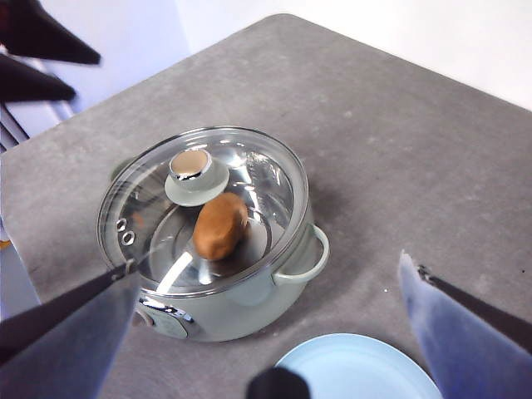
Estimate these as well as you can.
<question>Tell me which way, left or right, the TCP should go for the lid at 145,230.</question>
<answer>That's left.</answer>
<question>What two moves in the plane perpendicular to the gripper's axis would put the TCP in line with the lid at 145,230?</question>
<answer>Shift 15.7cm left and 13.3cm down.</answer>
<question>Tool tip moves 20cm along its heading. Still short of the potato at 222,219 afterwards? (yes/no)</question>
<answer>yes</answer>
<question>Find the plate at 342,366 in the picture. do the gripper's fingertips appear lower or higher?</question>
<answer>In the picture, the gripper's fingertips appear higher than the plate at 342,366.</answer>
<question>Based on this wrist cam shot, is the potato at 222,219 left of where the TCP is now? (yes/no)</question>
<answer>yes</answer>
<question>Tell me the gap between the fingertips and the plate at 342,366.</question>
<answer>I'd put it at 32.7cm.</answer>
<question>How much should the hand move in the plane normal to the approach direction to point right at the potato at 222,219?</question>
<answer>Go 5.8cm left and 10.9cm down.</answer>
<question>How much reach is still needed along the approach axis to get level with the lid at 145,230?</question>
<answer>30.4cm or so.</answer>
